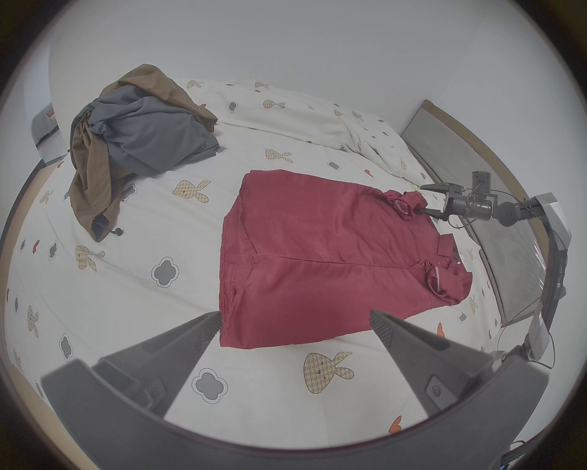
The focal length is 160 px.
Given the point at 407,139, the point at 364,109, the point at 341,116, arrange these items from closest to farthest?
the point at 341,116, the point at 364,109, the point at 407,139

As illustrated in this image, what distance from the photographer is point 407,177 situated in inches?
22.49

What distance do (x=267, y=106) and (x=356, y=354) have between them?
2.399 feet

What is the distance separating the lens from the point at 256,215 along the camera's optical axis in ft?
0.911

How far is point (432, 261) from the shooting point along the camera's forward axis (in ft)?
1.192

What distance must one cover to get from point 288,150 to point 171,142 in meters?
0.319

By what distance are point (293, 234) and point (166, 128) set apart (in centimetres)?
33.7

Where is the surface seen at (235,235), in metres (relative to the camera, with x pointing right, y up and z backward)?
(-0.091, 0.001, -0.241)

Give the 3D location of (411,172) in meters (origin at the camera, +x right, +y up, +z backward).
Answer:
(0.506, 0.273, -0.556)

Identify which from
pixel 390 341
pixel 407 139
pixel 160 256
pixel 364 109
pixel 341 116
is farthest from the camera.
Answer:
pixel 407 139

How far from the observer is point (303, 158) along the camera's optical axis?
1.458ft

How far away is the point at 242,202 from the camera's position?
27.7 centimetres

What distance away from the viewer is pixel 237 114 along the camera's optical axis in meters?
0.479

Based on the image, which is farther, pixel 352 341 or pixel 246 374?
pixel 352 341

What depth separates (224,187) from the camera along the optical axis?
310mm

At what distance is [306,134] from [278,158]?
196 millimetres

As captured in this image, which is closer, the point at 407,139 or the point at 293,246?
the point at 293,246

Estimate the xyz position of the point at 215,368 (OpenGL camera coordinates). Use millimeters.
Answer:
(-100, -170, -154)

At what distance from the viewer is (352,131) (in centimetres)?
51.3

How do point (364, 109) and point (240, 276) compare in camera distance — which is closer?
point (240, 276)

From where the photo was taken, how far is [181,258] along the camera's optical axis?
0.215m

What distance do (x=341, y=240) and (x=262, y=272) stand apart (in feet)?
0.537

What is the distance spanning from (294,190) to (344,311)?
25.7 cm
